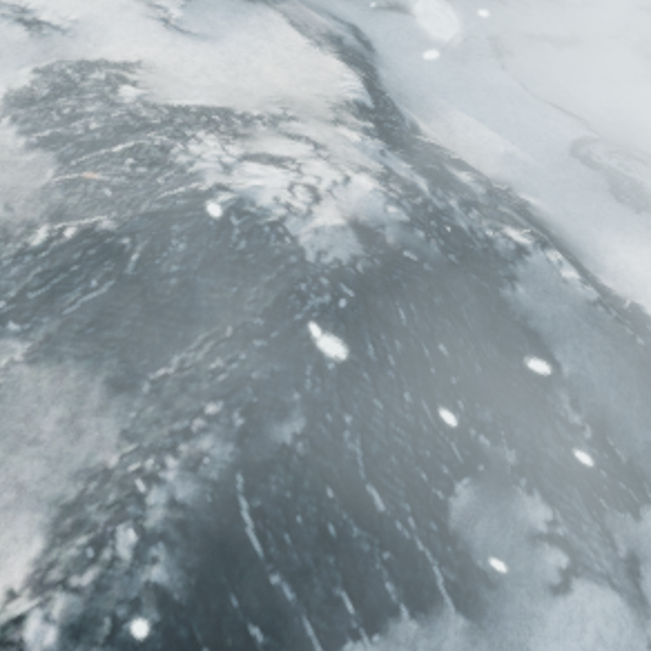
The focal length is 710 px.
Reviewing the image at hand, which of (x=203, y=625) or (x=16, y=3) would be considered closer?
(x=203, y=625)

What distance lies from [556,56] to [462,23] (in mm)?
1157

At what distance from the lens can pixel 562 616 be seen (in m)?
2.89

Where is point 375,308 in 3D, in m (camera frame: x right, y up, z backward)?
(0.19, 0.07, -3.06)

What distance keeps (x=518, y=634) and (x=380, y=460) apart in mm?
809

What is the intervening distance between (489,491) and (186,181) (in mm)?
1857

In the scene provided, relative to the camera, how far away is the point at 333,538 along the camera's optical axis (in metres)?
2.61

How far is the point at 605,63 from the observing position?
8.09 m

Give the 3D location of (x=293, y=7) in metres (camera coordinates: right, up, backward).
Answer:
(-0.30, 2.63, -5.88)

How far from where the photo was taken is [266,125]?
3.79 m

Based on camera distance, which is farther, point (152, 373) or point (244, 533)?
point (152, 373)

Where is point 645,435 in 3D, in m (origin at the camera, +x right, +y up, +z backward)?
(1.51, -0.53, -3.65)

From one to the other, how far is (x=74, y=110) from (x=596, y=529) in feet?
10.5

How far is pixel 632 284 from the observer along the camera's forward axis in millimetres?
4925

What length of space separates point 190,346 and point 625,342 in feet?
7.97

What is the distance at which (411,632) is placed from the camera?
2.60 m

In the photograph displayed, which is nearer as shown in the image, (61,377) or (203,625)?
(203,625)

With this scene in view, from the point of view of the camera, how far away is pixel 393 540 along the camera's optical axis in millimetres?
2701

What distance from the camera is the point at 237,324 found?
111 inches

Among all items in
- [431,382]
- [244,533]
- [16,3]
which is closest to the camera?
[244,533]

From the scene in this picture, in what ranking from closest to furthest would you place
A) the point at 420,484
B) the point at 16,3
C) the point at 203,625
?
the point at 203,625, the point at 420,484, the point at 16,3

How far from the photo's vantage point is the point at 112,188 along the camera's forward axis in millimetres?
3157

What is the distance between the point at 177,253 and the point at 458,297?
52.1 inches
